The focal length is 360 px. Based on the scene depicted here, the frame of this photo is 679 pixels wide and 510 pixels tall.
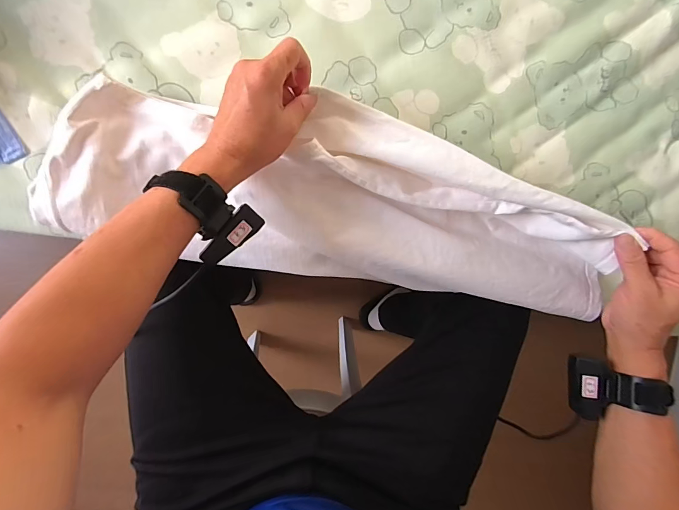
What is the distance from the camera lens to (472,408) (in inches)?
20.52

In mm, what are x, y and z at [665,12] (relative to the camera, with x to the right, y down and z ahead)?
(437, -325, 482)

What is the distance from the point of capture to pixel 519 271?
45.2cm

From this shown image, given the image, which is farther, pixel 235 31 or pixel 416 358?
pixel 416 358

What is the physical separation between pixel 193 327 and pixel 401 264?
28.0cm

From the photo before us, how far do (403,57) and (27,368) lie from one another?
0.485 m

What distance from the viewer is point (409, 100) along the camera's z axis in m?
0.458

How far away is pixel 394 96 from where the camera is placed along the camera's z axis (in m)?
0.458

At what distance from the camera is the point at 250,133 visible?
1.084 ft

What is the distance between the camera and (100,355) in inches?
10.48

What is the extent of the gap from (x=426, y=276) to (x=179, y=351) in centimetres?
33.0

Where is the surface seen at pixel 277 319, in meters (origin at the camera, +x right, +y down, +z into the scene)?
(-0.185, 0.192, 1.066)

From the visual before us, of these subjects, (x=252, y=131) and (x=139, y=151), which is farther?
(x=139, y=151)

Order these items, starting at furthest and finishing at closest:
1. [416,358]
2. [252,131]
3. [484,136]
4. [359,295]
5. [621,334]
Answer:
[359,295], [416,358], [484,136], [621,334], [252,131]

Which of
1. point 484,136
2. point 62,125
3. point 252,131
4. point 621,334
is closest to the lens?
point 252,131

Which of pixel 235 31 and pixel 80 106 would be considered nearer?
pixel 80 106

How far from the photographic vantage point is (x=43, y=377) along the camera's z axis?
0.228m

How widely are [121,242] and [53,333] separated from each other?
0.076m

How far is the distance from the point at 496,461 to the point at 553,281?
2.240ft

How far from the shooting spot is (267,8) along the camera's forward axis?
43.9 cm

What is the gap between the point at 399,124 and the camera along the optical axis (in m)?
0.400

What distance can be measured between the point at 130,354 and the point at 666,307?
0.620 meters

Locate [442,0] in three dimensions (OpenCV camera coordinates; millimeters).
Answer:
(130, -323, 456)
